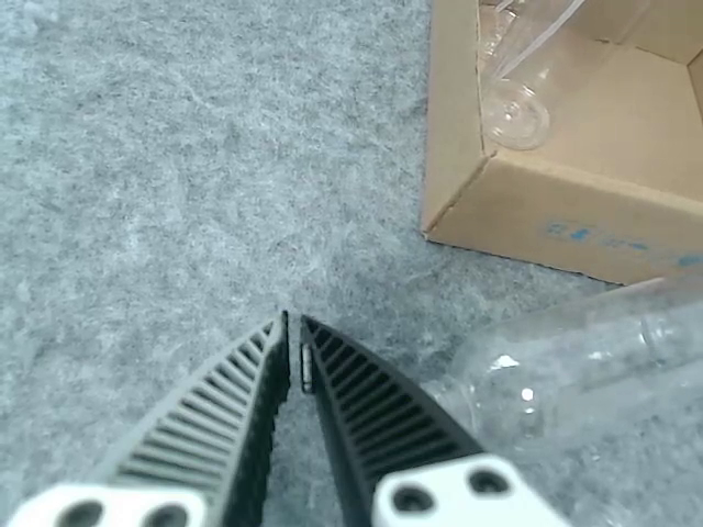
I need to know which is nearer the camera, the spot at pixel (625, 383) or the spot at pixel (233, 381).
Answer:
the spot at pixel (233, 381)
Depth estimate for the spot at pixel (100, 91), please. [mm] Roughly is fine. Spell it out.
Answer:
one hundred ninety-five millimetres
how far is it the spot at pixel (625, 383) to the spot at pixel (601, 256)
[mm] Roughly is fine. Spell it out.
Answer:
forty-nine millimetres
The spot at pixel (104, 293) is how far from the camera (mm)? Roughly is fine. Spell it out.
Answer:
one hundred sixty-two millimetres
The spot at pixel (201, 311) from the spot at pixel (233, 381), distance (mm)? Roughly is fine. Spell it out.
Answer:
fifty-nine millimetres
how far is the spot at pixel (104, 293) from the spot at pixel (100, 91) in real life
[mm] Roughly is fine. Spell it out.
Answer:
eighty-seven millimetres
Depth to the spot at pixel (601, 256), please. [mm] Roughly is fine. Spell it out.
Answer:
one hundred eighty-seven millimetres
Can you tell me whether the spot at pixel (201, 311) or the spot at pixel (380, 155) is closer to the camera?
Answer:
the spot at pixel (201, 311)
